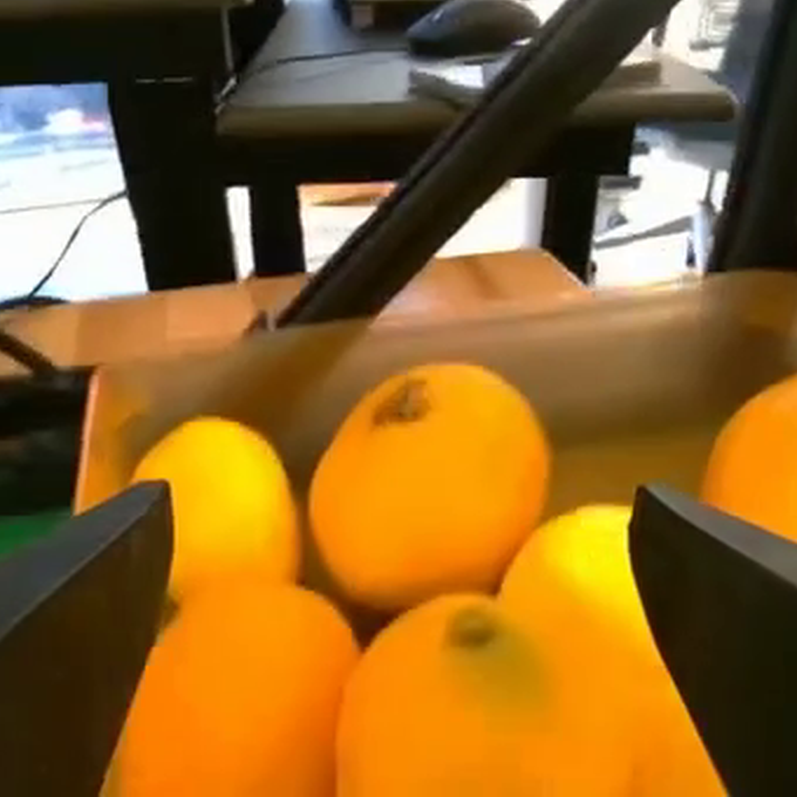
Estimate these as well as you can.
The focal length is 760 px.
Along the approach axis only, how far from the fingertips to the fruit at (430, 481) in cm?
8.1

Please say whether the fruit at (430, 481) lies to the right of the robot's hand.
yes

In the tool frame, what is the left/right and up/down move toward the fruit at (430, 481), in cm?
right by 1.3 / down by 3.6

